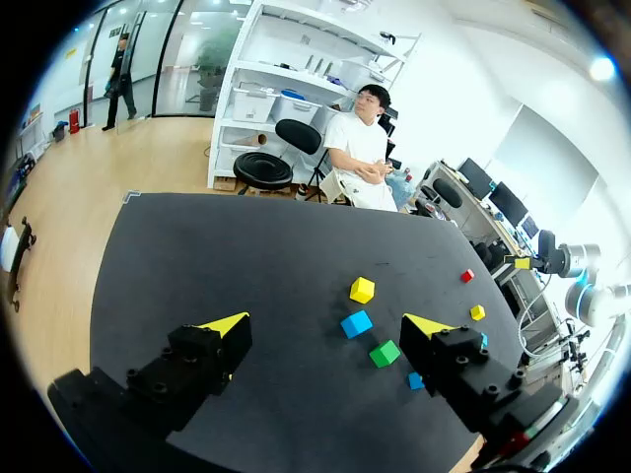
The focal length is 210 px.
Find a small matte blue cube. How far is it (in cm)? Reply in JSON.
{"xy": [356, 324], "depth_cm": 27.9}
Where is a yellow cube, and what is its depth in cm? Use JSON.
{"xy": [362, 290], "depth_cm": 32.9}
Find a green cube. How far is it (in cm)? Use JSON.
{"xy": [385, 355], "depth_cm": 25.9}
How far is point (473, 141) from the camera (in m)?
2.399
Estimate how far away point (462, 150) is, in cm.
251.8
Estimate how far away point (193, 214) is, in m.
0.323
